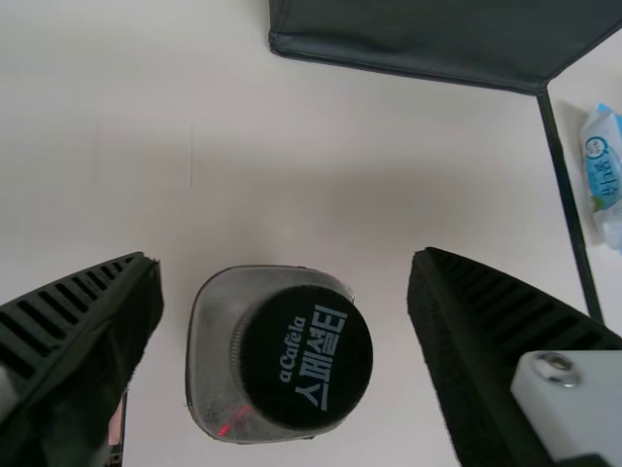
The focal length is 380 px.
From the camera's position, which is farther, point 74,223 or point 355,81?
point 355,81

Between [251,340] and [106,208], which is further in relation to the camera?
[106,208]

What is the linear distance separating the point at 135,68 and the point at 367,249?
0.23m

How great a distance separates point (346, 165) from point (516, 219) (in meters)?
0.18

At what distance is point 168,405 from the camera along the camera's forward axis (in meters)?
0.24

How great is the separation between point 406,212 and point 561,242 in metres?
0.17

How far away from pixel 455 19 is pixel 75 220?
1.100 feet

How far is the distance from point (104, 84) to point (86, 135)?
1.67 inches

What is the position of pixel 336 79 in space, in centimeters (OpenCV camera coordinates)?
(2.3, -13.2, 33.6)

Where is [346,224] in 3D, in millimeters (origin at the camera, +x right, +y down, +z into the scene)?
(28, -3, 304)

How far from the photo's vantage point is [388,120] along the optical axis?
1.122 ft

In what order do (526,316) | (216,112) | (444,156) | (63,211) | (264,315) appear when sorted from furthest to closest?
(444,156) → (216,112) → (63,211) → (264,315) → (526,316)

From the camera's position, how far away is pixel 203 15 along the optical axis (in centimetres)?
31.1

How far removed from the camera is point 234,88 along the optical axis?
304 mm

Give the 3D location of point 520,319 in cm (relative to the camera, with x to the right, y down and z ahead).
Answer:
(4.5, 2.0, 8.1)

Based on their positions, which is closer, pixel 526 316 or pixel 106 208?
pixel 526 316

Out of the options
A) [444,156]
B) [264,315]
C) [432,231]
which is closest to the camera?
[264,315]

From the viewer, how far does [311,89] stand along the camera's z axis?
325 mm

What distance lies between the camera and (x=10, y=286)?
0.741 feet

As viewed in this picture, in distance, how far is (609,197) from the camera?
37.4 cm

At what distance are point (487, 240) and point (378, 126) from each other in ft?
0.47

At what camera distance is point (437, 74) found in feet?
1.21

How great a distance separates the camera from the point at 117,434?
8.81 inches
